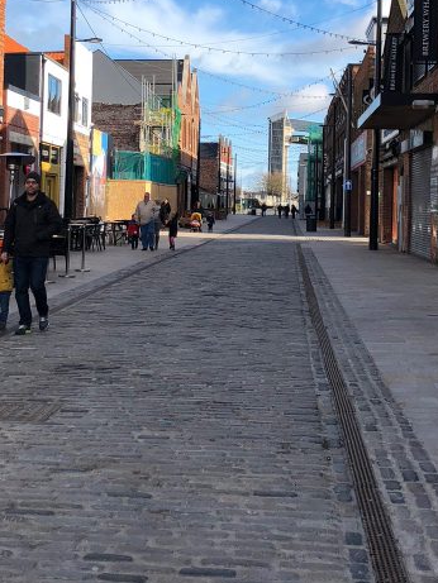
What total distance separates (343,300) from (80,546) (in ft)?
35.0

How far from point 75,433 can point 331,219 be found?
62.1 meters

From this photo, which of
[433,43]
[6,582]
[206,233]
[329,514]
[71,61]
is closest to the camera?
[6,582]

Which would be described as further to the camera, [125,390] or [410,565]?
[125,390]

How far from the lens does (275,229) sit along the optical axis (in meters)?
55.9

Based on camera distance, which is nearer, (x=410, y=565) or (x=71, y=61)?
(x=410, y=565)

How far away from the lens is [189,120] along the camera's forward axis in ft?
259

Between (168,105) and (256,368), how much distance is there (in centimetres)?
6110

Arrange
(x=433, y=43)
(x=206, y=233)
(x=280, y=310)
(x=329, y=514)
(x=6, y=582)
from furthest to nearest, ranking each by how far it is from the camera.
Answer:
(x=206, y=233) → (x=433, y=43) → (x=280, y=310) → (x=329, y=514) → (x=6, y=582)

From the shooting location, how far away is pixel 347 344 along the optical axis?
10139mm

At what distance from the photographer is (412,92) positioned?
2367cm

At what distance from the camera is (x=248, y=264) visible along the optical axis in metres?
23.0

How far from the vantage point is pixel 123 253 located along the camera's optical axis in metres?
26.0

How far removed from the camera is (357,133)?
155ft

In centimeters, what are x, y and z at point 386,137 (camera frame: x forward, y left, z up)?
(3502, -633, 583)

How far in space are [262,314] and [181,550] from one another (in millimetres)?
8822

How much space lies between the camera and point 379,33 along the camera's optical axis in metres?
31.5

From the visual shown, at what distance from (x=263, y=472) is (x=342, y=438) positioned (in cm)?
99

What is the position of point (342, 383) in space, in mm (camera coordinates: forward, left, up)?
(8057, -1041, -767)

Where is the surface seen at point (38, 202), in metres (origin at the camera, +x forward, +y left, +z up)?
(10.44, 2.01, 0.99)

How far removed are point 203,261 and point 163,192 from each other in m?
30.7

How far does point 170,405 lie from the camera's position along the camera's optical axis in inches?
284

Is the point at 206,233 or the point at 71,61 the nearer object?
the point at 71,61
